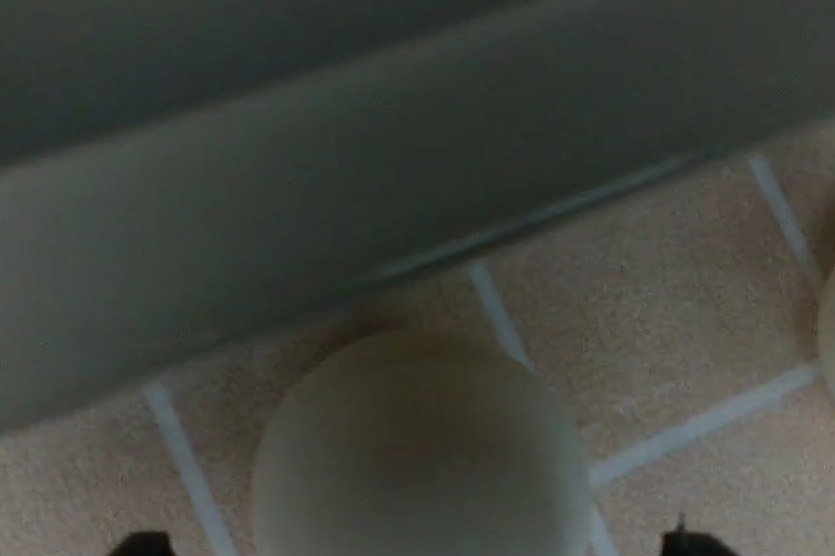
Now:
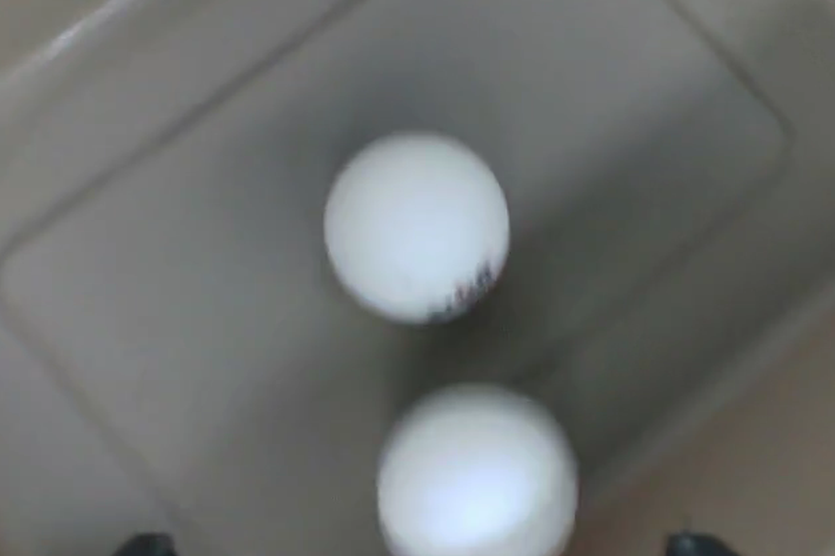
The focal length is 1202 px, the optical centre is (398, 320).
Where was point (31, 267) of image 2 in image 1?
out of view
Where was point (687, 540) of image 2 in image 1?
on the gripper
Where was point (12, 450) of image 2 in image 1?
out of view
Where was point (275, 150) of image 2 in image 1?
out of view
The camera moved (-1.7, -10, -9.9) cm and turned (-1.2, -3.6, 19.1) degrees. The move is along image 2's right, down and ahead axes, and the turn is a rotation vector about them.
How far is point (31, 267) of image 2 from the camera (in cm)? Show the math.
In image 1: out of view, so can't triangulate
Depth by eye ≈ 27.5 cm
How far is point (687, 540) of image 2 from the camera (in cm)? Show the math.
In image 1: it moves with the camera, so can't triangulate
Depth by eye ≈ 11.4 cm
